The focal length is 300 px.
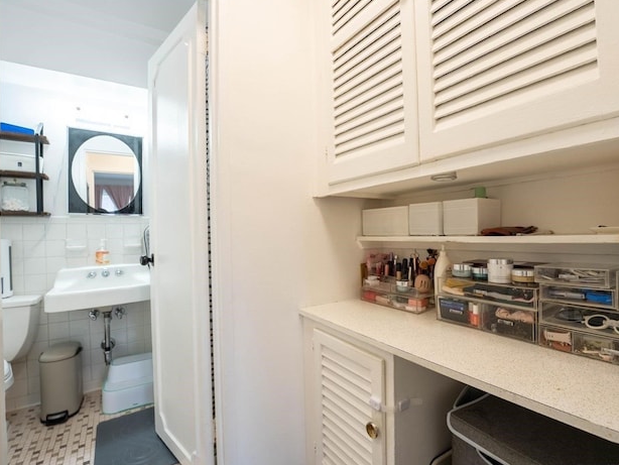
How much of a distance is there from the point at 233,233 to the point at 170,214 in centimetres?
49

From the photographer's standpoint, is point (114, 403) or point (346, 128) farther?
point (114, 403)

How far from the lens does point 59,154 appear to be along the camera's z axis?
2052mm

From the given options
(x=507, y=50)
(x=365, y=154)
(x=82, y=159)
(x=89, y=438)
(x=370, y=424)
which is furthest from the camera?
(x=82, y=159)

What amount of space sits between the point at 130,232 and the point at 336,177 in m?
1.81

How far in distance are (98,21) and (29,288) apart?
1663mm

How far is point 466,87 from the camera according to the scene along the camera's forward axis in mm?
804

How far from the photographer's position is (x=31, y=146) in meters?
1.92

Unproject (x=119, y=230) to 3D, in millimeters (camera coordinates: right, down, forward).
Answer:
(-1424, -16, 2195)

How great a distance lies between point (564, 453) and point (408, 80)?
1.09 m

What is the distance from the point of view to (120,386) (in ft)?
6.09

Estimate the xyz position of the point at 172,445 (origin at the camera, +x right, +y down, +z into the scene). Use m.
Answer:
(-0.67, 1.05, 1.45)

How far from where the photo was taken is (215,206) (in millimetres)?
1119

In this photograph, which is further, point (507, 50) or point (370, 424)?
point (370, 424)

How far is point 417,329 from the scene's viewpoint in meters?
1.00

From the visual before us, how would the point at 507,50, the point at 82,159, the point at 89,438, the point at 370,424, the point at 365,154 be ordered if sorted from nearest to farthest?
the point at 507,50, the point at 370,424, the point at 365,154, the point at 89,438, the point at 82,159

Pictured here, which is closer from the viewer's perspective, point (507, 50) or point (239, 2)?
point (507, 50)

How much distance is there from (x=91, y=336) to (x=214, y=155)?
1858mm

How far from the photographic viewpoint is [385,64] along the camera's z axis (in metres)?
1.00

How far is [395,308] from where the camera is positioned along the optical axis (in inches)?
49.8

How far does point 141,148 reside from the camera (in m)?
2.31

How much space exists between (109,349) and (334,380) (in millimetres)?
1765

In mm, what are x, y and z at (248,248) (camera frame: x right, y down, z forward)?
(-239, 62, 1152)
